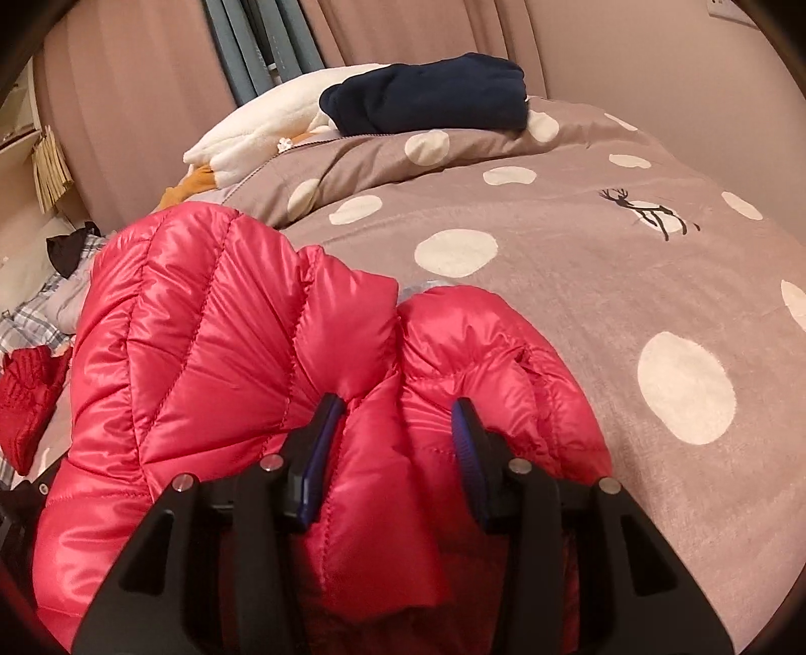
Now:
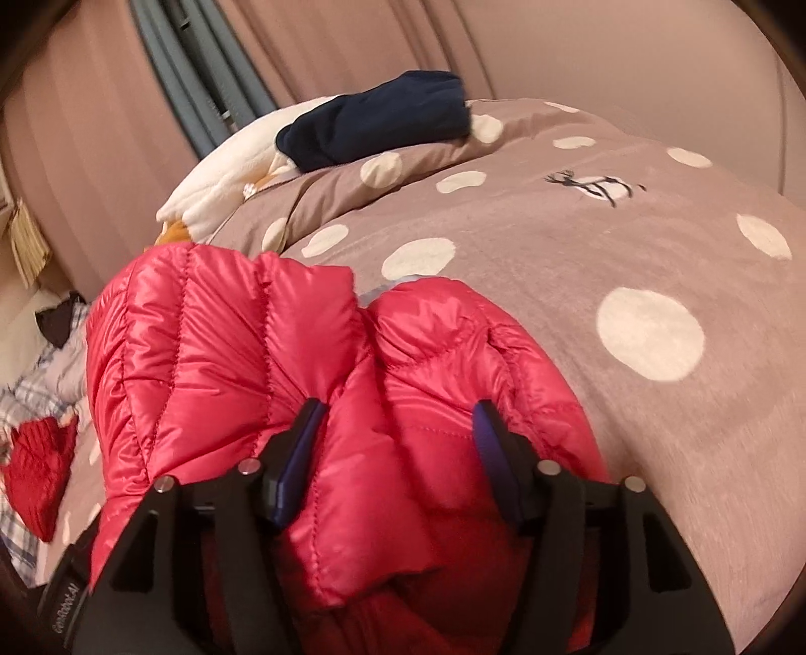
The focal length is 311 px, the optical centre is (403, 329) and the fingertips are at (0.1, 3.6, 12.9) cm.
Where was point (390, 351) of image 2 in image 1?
[414, 361]
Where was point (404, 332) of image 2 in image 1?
[434, 341]
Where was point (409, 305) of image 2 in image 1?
[443, 312]
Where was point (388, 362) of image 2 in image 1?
[411, 373]
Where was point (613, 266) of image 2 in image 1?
[661, 305]
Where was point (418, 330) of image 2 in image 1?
[449, 340]
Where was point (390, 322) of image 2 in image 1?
[419, 329]
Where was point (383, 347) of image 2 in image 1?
[408, 357]
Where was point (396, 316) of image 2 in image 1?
[427, 322]
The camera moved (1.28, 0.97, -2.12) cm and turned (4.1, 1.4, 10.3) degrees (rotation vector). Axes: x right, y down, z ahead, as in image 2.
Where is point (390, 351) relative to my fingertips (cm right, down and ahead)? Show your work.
Match in image 1: (414, 361)
Lens distortion: small
Corrected for the turn = (414, 361) rotated by (-4.1, -1.4, -10.3) degrees = (414, 382)
Disparity in y = 382 − 351 = 31 px
Pixels from centre = 382 − 329 = 53 px
Depth = (focal length × move down − pixels from centre × move ahead) ÷ disparity = (311 × 0.97 − 53 × (-2.12)) ÷ 31 = (301.67 − (-112.36)) ÷ 31 = 414.03 ÷ 31 = 13.4 cm
Right of the camera = (x − centre x) × depth ÷ focal length = (390 − 403) × 13.4 ÷ 311 = -0.6 cm
Down from the camera = (y − centre y) × depth ÷ focal length = (351 − 329) × 13.4 ÷ 311 = 0.9 cm
From the fingertips = (right, down, depth) − fingertips = (-0.6, 0.9, 13.4) − (0.1, 3.6, 12.9) = (-0.7, -2.7, 0.5) cm
Would closing now pinch that exact spot? no
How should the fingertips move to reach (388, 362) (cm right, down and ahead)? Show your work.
Match in image 1: (411, 373)
Lens distortion: small
Corrected for the turn = (411, 373) rotated by (-4.1, -1.4, -10.3) degrees = (413, 394)
Disparity in y = 394 − 362 = 32 px
Pixels from centre = 394 − 329 = 65 px
Depth = (focal length × move down − pixels from centre × move ahead) ÷ disparity = (311 × 0.97 − 65 × (-2.12)) ÷ 32 = (301.67 − (-137.8)) ÷ 32 = 439.47 ÷ 32 = 13.7 cm
Right of the camera = (x − centre x) × depth ÷ focal length = (388 − 403) × 13.7 ÷ 311 = -0.7 cm
Down from the camera = (y − centre y) × depth ÷ focal length = (362 − 329) × 13.7 ÷ 311 = 1.5 cm
From the fingertips = (right, down, depth) − fingertips = (-0.7, 1.5, 13.7) − (0.1, 3.6, 12.9) = (-0.8, -2.1, 0.8) cm
Would closing now pinch that exact spot? no
